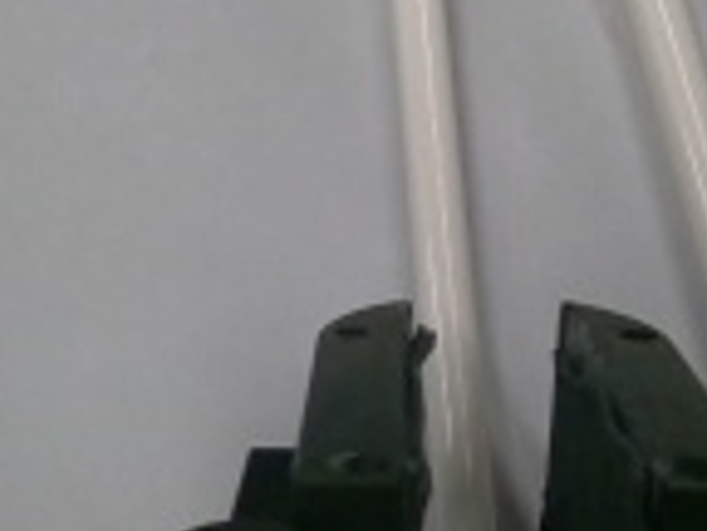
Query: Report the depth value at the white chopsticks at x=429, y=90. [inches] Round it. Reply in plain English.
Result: The camera is separated from the white chopsticks at x=429, y=90 by 6 inches.
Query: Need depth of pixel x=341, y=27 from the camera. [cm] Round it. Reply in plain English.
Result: Relative to the camera, pixel x=341, y=27 sits at a depth of 15 centimeters.
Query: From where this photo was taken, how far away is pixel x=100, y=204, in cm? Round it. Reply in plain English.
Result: The z-distance from the camera to pixel x=100, y=204 is 14 centimeters.
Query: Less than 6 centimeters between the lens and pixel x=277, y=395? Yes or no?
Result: No
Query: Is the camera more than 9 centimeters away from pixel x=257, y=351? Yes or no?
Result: Yes
